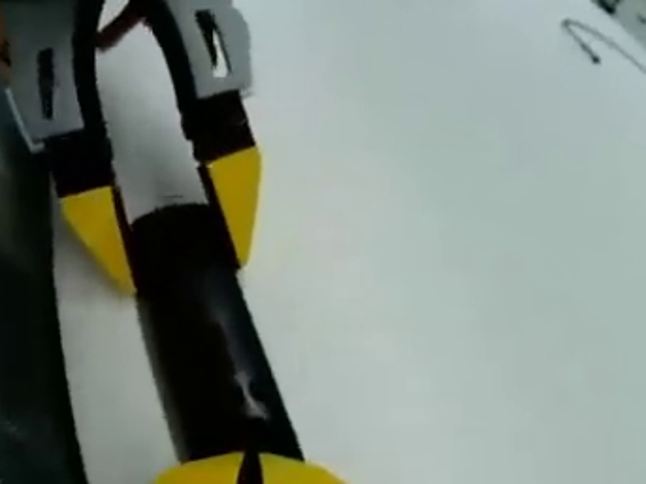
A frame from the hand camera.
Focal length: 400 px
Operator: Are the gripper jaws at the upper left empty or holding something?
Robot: Holding something
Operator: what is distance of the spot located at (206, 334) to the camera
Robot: approx. 14.2 centimetres
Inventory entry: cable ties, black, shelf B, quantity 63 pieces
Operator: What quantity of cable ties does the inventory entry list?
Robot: The entry lists 63 pieces.
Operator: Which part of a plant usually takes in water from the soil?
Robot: The roots
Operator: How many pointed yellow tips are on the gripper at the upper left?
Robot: There are two pointed yellow tips.
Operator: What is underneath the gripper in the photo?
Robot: A plain white surface
